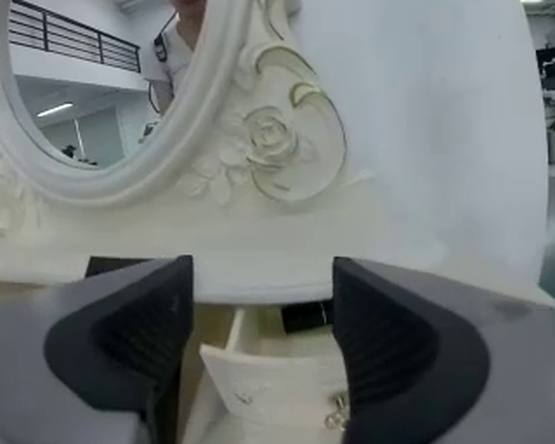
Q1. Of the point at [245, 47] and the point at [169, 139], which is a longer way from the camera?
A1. point at [169, 139]

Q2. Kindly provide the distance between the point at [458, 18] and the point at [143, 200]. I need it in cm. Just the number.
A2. 45.9

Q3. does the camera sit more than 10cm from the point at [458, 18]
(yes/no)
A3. Yes.

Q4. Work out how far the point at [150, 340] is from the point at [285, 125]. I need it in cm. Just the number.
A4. 22.4

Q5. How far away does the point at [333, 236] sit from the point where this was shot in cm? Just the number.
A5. 31.0

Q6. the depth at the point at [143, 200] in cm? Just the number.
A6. 30.0

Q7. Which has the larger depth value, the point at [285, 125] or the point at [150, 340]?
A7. point at [285, 125]

